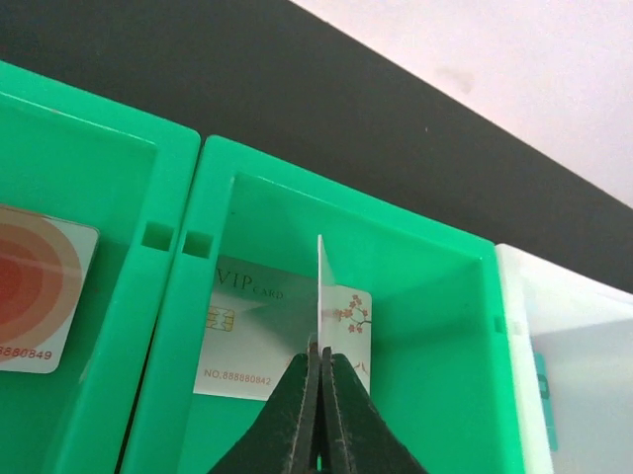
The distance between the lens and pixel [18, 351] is 12.6cm.
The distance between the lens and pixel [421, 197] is 26.8cm.
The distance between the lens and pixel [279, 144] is 22.7cm.
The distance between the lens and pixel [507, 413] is 12.9cm.
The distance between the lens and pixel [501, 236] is 29.6cm.
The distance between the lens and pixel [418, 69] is 32.3cm.
